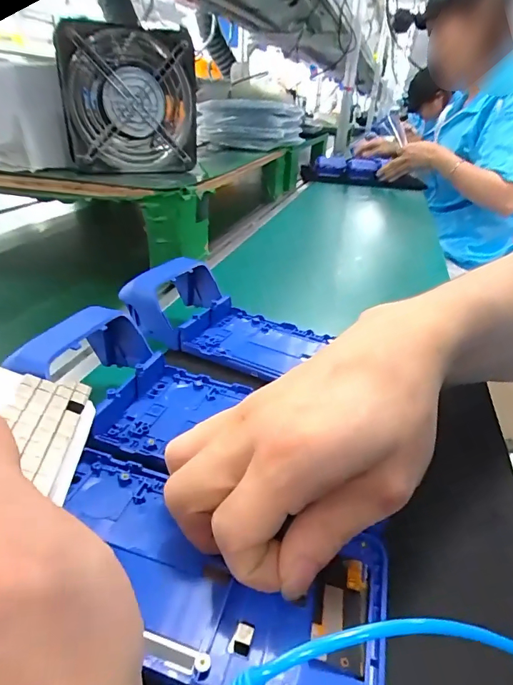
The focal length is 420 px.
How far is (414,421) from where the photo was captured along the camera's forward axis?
0.548 ft

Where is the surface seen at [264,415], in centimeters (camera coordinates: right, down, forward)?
(0.3, 2.9, 17.1)

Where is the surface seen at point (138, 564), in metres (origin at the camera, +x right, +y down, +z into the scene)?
(-0.050, 0.094, 0.178)

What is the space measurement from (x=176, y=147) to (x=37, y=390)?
463mm

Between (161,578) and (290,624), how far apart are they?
2.16 inches

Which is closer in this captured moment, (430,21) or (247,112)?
(247,112)

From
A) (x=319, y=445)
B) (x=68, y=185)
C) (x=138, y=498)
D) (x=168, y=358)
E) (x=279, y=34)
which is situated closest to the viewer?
(x=319, y=445)

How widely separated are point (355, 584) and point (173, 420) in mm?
133

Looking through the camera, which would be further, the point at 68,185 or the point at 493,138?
the point at 493,138

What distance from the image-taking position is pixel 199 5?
121.0cm

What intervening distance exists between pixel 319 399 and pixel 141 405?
141mm

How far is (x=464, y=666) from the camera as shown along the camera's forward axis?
0.526 ft

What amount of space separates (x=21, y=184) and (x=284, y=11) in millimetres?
1462

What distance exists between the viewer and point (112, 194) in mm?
448

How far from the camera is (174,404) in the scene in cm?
27.0

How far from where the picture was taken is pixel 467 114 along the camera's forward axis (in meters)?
1.091

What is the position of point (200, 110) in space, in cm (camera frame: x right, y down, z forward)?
(-11.0, -45.4, 82.8)

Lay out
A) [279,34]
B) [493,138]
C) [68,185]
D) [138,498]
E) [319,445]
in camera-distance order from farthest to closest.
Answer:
[279,34]
[493,138]
[68,185]
[138,498]
[319,445]

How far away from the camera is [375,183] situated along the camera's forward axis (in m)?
1.209

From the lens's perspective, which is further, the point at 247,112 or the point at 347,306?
the point at 347,306

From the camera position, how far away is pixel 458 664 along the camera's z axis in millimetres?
161

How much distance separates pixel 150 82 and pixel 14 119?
6.81 inches

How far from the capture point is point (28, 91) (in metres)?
0.494
